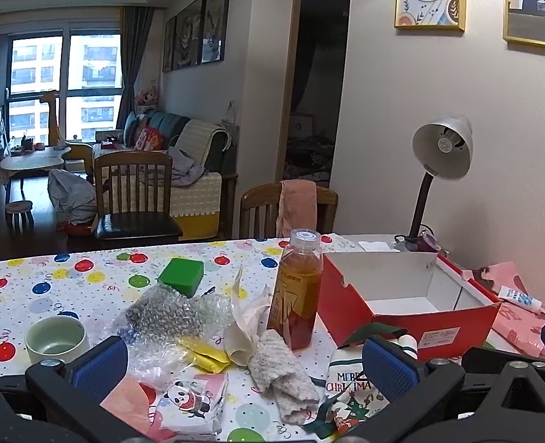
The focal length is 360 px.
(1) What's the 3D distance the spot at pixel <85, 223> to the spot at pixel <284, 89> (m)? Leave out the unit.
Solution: 1.74
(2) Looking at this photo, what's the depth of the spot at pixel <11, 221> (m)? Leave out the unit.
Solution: 2.72
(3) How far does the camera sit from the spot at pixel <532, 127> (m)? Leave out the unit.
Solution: 0.77
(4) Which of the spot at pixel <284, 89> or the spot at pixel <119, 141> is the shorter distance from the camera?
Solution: spot at pixel <284, 89>
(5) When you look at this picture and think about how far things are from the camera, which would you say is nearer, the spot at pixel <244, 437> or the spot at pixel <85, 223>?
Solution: spot at pixel <244, 437>
